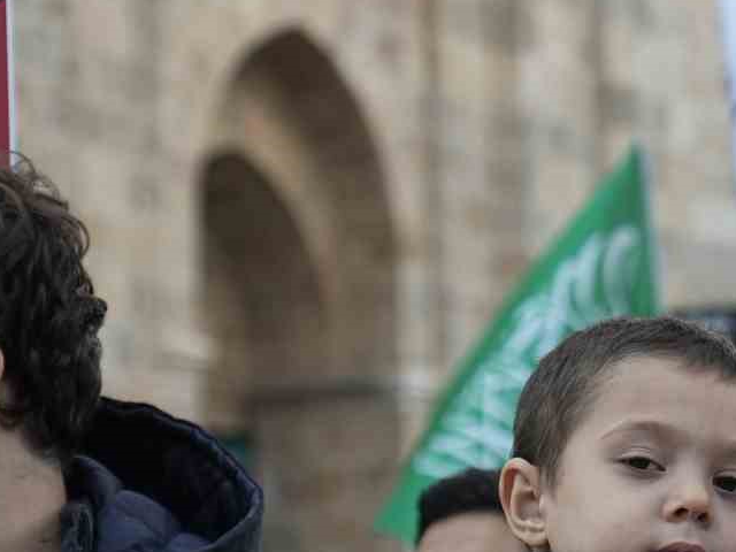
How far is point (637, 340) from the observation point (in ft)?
9.77

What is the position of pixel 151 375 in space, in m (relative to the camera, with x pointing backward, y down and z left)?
(-15.48, 0.58, 1.27)

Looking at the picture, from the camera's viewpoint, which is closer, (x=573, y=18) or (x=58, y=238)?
(x=58, y=238)

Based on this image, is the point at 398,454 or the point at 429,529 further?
the point at 398,454

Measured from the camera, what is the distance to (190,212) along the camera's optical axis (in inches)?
638

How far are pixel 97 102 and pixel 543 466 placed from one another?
41.9 feet

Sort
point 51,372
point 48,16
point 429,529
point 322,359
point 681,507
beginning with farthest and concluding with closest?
1. point 322,359
2. point 48,16
3. point 429,529
4. point 51,372
5. point 681,507

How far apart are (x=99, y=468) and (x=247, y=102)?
575 inches

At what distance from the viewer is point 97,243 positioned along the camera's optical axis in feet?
49.9

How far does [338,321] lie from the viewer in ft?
60.1

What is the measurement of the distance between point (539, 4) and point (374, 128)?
1.96 m

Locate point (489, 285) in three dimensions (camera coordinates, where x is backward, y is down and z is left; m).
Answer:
(-18.64, 0.07, -0.85)

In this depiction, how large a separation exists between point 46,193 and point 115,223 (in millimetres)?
12117

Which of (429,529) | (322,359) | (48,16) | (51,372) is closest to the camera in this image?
(51,372)

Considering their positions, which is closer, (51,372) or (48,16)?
(51,372)

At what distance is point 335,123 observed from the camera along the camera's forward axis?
18.0 meters

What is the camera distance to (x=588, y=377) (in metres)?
2.98

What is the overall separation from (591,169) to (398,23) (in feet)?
6.92

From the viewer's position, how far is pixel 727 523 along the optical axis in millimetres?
2871

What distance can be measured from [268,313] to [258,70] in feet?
5.84

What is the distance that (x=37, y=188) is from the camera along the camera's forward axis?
3471 mm

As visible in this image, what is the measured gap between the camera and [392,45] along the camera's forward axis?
18.2 metres

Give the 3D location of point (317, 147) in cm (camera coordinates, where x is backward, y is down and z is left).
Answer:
(-1817, -88, 34)
